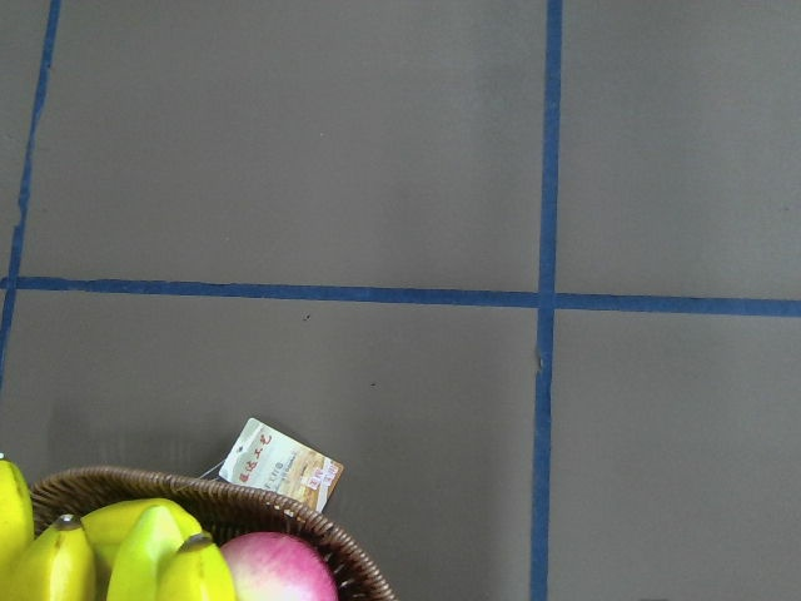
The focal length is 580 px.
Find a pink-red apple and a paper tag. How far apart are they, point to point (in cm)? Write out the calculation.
Pink-red apple: at (277, 571), depth ≈ 30.9 cm
Paper tag: at (279, 465), depth ≈ 37.6 cm
Difference in the image plane ≈ 4.0 cm
Depth difference = 37.6 - 30.9 = 6.7 cm
Distance = sqrt(difference in the image plane^2 + depth difference^2) = sqrt(4.0^2 + 6.7^2) = 7.8 cm
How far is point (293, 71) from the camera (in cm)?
42.6
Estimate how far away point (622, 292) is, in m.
0.362
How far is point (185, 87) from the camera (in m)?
0.442
